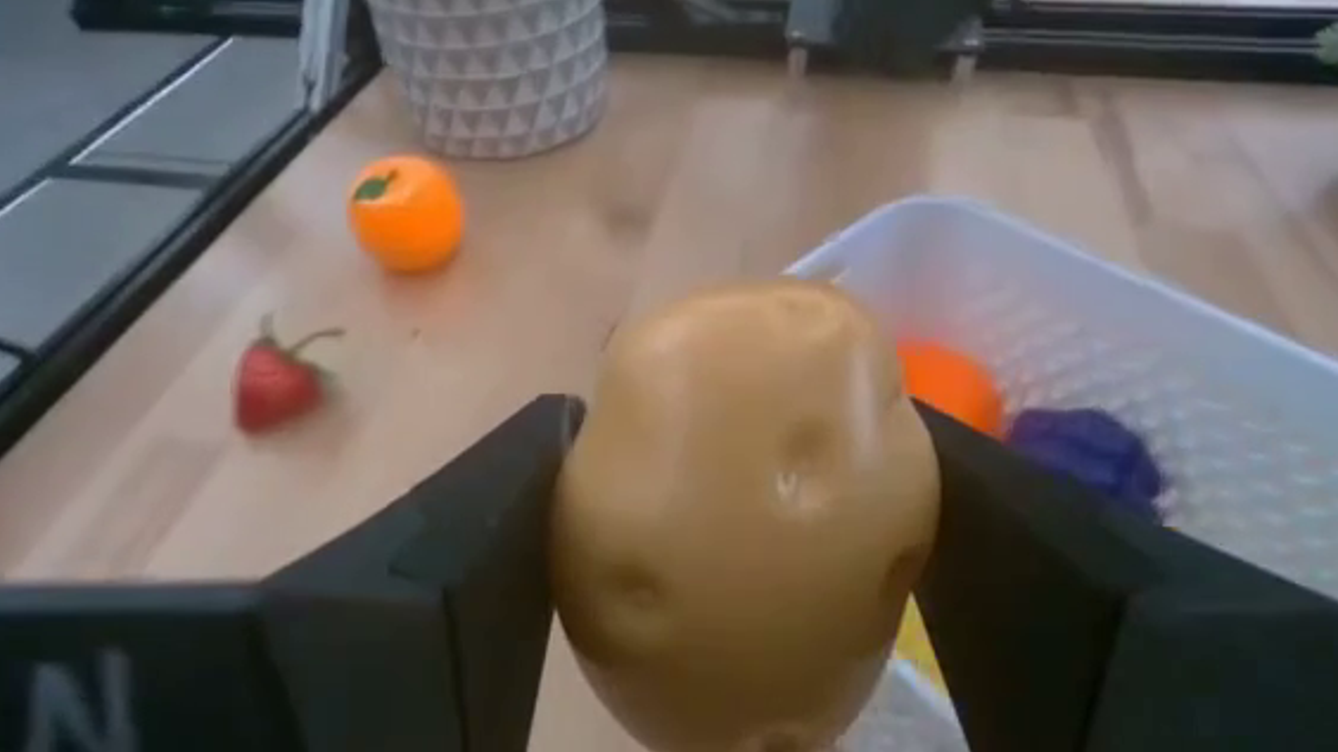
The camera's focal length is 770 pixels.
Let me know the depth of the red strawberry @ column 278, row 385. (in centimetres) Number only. 30.1
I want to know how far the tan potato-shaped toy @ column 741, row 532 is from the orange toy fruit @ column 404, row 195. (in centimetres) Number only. 31.7
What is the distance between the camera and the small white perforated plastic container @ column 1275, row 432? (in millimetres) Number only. 215
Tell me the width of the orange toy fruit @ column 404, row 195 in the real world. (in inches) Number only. 2.1
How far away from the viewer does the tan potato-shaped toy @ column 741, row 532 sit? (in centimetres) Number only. 7.5
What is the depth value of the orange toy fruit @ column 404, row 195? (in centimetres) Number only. 35.7
